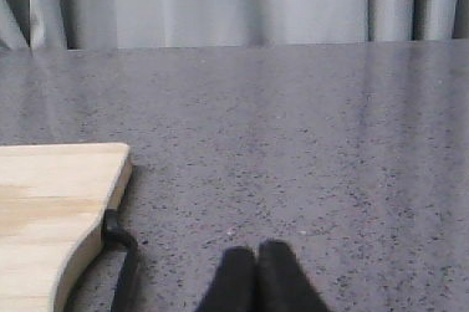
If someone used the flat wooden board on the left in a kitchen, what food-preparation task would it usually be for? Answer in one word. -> Cutting
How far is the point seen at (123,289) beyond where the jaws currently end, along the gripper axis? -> 0.120 m
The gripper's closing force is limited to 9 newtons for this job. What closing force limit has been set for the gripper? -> 9 newtons
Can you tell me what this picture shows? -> A speckled grey countertop with a pale wooden board and a slim black object at the left, and a blurry dark shape at the bottom edge.
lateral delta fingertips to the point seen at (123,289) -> 0.057 m to the left
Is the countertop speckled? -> Yes, the countertop has a speckled surface.
